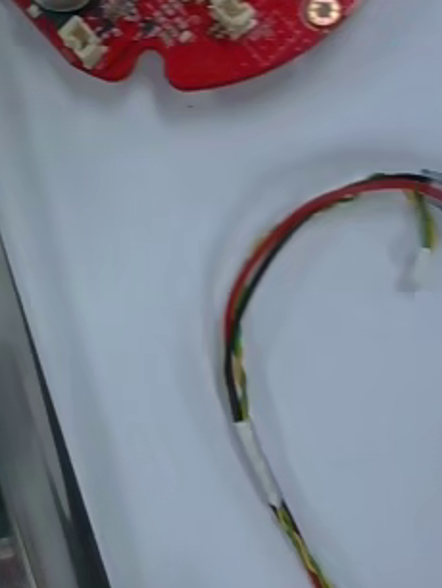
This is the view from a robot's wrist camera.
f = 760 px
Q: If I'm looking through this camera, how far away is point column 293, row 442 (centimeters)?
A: Roughly 18.9 centimeters
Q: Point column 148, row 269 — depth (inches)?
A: Roughly 7.0 inches
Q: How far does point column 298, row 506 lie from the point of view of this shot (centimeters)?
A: Roughly 19.2 centimeters
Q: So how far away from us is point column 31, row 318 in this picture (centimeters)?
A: Roughly 17.6 centimeters
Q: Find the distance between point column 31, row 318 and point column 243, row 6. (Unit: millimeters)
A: Roughly 83 millimeters
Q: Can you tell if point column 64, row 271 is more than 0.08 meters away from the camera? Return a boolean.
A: True
